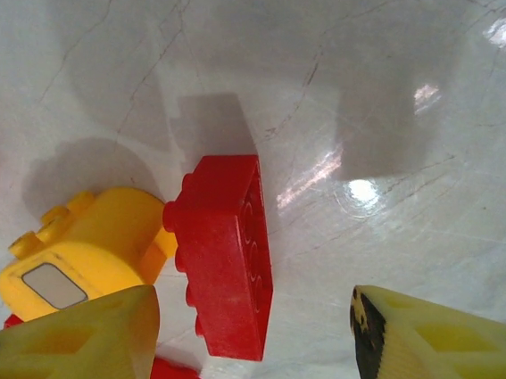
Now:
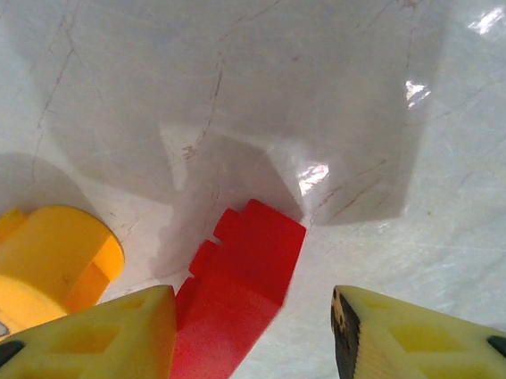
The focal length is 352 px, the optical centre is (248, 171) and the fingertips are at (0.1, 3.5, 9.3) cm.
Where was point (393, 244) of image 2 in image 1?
[445, 234]
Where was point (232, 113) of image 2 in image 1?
[320, 101]
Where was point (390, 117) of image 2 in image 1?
[465, 117]
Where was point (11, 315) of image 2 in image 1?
[91, 282]
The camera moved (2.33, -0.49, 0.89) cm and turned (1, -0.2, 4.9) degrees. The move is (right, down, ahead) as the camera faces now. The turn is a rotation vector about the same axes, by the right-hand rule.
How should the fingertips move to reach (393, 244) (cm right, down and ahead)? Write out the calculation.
Same point in image 1: (445, 234)
Lens distortion: small
With the camera's turn undone = (445, 234) rotated by (-1, 0.2, -4.9) degrees = (452, 223)
Shift in x = 452 - 393 = 59 px
Pixels from centre = 452 - 248 = 204 px
Depth = (focal length × move right - pixels from centre × move ahead) / shift = (352 × 2.33 - 204 × 0.89) / 59 = (820.16 - 181.56) / 59 = 638.6 / 59 = 10.8 cm
Right of the camera = (x - centre x) × depth / focal length = (393 - 248) × 10.8 / 352 = 4.4 cm
Down from the camera = (y - centre y) × depth / focal length = (244 - 171) × 10.8 / 352 = 2.2 cm
Offset = (right, down, depth) - fingertips = (4.4, 2.2, 10.8) - (0.1, 3.5, 9.3) = (4.3, -1.3, 1.5) cm
Is that point where the fingertips would close? no
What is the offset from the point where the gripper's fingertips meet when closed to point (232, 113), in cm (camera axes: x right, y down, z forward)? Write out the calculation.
Same point in image 1: (320, 101)
Lens distortion: small
With the camera's turn undone = (320, 101) rotated by (-1, 0.2, -4.9) degrees = (315, 101)
Shift in x = 315 - 232 = 83 px
Pixels from centre = 315 - 248 = 67 px
Depth = (focal length × move right - pixels from centre × move ahead) / shift = (352 × 2.33 - 67 × 0.89) / 83 = (820.16 - 59.63) / 83 = 760.53 / 83 = 9.2 cm
Right of the camera = (x - centre x) × depth / focal length = (232 - 248) × 9.2 / 352 = -0.4 cm
Down from the camera = (y - centre y) × depth / focal length = (113 - 171) × 9.2 / 352 = -1.5 cm
Offset = (right, down, depth) - fingertips = (-0.4, -1.5, 9.2) - (0.1, 3.5, 9.3) = (-0.5, -5.0, -0.1) cm
Is that point where the fingertips would close? no
